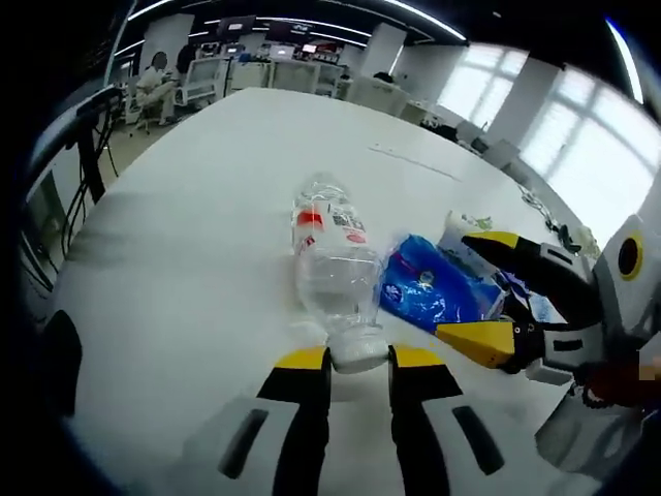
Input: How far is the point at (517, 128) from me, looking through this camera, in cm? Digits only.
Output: 190.5
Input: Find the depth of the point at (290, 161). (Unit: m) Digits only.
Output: 0.304
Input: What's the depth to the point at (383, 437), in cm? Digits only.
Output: 11.4
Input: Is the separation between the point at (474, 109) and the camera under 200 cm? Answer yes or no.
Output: no
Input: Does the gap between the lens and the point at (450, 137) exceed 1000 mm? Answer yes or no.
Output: yes
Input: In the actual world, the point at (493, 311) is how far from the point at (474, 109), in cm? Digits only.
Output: 396.4
